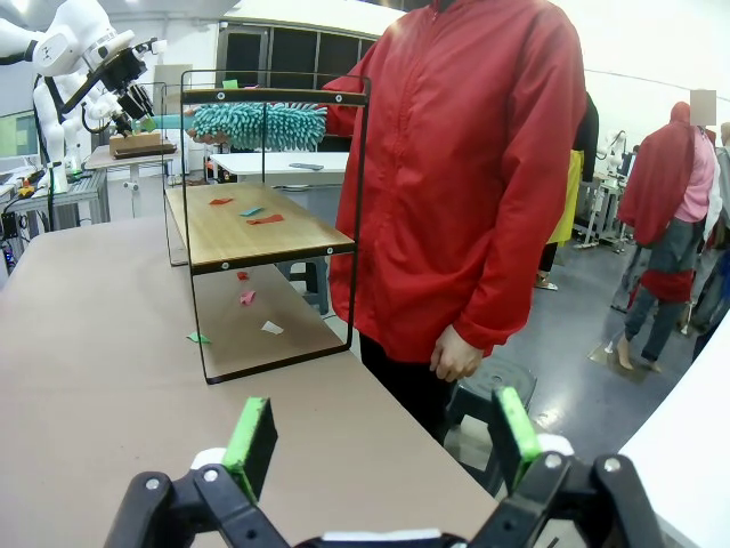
Question: I'd like the distance from the camera to the red jacket near [479, 172]. Use a full sentence.
Answer: Along the camera's viewing axis, the red jacket near [479, 172] is 55.2 centimeters out.

Question: How far back from the lens is pixel [66, 460]? Use a full sentence.
Answer: Along the camera's viewing axis, pixel [66, 460] is 32.7 centimeters out.

Question: Depth of pixel [594, 200] from the viewer? Use a full sentence.
Answer: The depth of pixel [594, 200] is 376.0 centimeters.

Question: Which is closer: pixel [164, 391], pixel [181, 473]? Use a full sentence.
Answer: Between pixel [164, 391] and pixel [181, 473], the one closer to the camera is pixel [181, 473].

Question: For pixel [313, 337] and pixel [484, 95], which is farther from the camera? Use a full sentence.
Answer: Comparing how far pixel [313, 337] and pixel [484, 95] are from the camera, the farther is pixel [313, 337].

